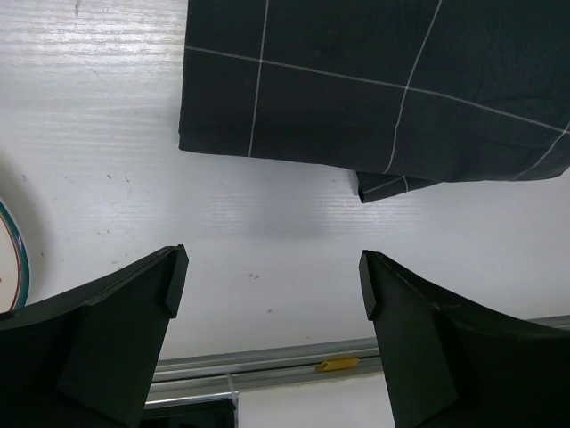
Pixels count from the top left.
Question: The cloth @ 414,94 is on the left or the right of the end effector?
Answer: right

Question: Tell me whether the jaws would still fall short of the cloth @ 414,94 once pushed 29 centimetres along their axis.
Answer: Nope

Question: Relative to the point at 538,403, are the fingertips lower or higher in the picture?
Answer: Higher

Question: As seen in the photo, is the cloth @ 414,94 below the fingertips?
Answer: Nope

